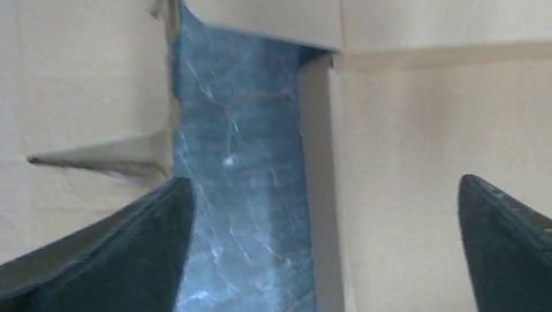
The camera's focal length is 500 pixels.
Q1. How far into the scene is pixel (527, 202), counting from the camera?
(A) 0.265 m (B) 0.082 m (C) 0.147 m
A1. (A)

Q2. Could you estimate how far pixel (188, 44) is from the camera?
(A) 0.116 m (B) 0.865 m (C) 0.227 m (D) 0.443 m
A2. (C)

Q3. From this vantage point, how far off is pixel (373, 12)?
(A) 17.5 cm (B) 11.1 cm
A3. (A)

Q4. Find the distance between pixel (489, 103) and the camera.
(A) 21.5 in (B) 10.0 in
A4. (B)

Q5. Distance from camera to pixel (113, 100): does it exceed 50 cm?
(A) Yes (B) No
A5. (B)

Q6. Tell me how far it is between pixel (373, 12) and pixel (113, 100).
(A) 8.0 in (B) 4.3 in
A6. (B)

